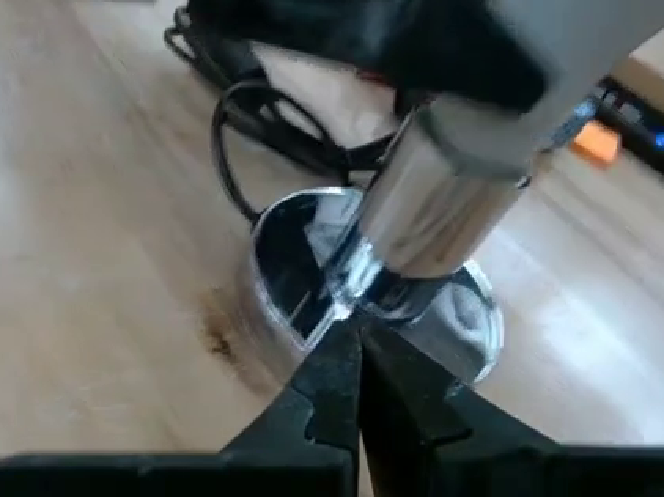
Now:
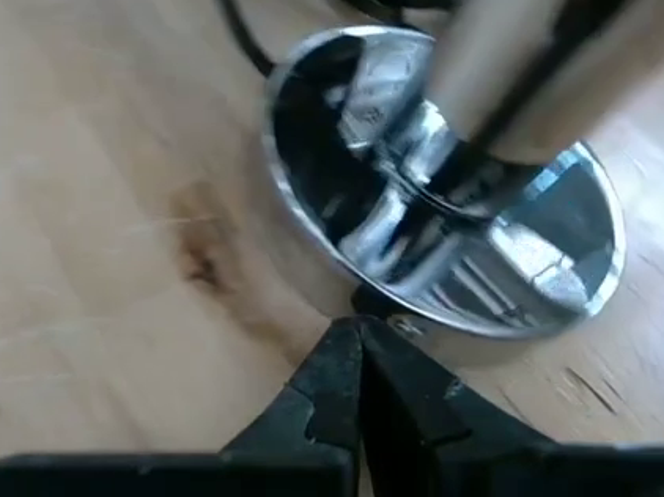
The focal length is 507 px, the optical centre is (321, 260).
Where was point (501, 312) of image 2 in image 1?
hidden
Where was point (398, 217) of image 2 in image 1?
[350, 315]
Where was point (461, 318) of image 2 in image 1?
hidden
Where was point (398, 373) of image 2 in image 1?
on the gripper
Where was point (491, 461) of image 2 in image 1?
on the gripper
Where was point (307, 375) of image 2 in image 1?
on the gripper
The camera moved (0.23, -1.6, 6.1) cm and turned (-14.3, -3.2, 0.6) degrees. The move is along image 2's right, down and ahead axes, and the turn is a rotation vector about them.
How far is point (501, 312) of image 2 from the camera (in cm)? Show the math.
In image 1: hidden, so can't triangulate
Depth by eye ≈ 11.7 cm
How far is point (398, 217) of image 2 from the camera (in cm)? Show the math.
In image 1: (350, 315)
Lens distortion: small
With the camera's turn undone = (350, 315) rotated by (14.3, 3.2, -0.6) degrees = (379, 187)
Shift in y = 187 - 217 = -30 px
Pixels from centre = 187 - 260 = -73 px
Depth = (focal length * move down - pixels from centre * move ahead) / shift = (507 * (-1.6) - (-73) * 6.1) / (-30) = (-811.2 - (-445.3)) / (-30) = -365.9 / (-30) = 12.2 cm
